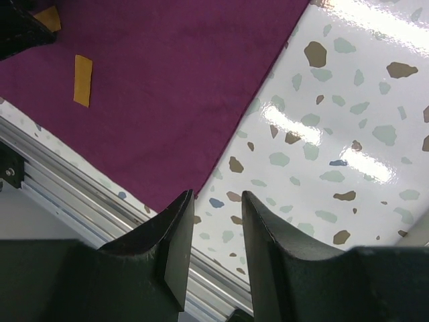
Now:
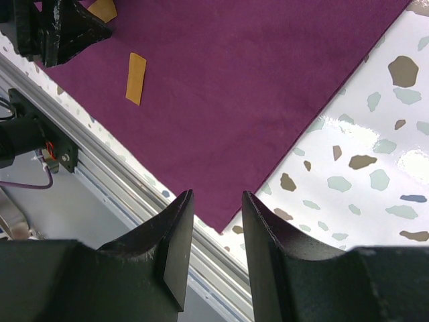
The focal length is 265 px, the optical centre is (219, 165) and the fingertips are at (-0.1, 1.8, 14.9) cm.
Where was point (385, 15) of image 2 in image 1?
[295, 7]
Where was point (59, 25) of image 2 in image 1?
out of view
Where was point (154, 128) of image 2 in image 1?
[105, 128]
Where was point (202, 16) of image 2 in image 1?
[143, 16]
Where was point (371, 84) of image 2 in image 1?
[293, 66]
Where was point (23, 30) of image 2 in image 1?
out of view
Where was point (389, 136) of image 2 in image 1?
[313, 110]
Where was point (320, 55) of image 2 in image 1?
[249, 44]
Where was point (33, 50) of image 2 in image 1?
out of view
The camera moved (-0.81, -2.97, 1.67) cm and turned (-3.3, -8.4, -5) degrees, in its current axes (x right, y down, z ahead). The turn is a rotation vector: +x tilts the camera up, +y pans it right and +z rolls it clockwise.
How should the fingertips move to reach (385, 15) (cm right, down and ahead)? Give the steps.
Match in image 1: (295, 7)
Lens distortion: small
Corrected for the turn = (295, 7) rotated by (3.3, 8.4, 5) degrees = (359, -15)
Disparity in y = -15 - 15 = -30 px
Pixels from centre = -15 - 165 = -180 px
Depth = (focal length * move down - pixels from centre * move ahead) / disparity = (265 * (-2.97) - (-180) * 1.67) / (-30) = (-787.05 - (-300.6)) / (-30) = -486.45 / (-30) = 16.2 cm
Right of the camera ≈ 10.3 cm
Down from the camera ≈ -9.3 cm
From the fingertips = (right, down, depth) - fingertips = (10.3, -9.3, 16.2) - (-0.1, 1.8, 14.9) = (10.4, -11.1, 1.3) cm
Between the fingers? no
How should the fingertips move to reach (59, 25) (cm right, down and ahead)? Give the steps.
Match in image 1: out of view, so can't triangulate
Depth ≈ 21.1 cm
Right of the camera ≈ -13.0 cm
Down from the camera ≈ -11.3 cm
From the fingertips = (right, down, depth) - fingertips = (-13.0, -11.3, 21.1) - (-0.1, 1.8, 14.9) = (-12.9, -13.1, 6.2) cm
Between the fingers? no
